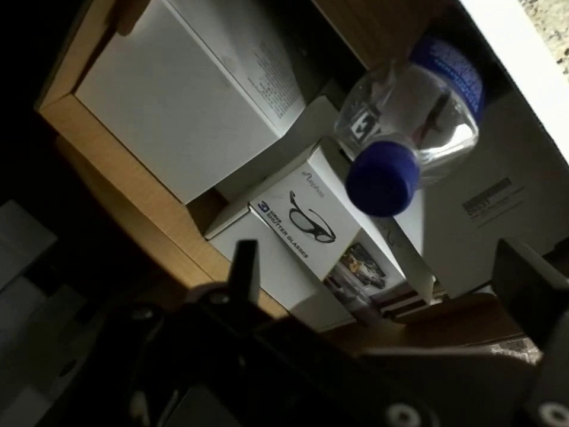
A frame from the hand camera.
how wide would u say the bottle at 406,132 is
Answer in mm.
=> It measures about 68 millimeters.
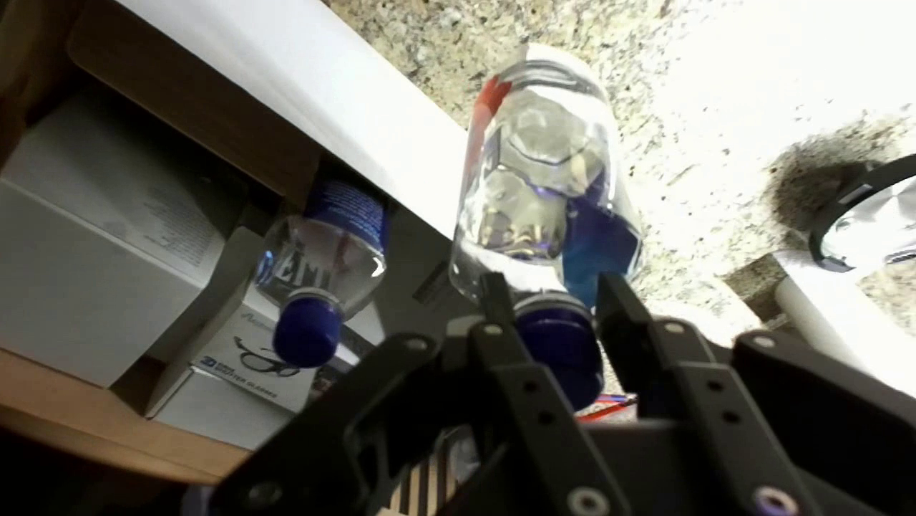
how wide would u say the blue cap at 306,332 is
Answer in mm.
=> It measures about 30 millimeters.
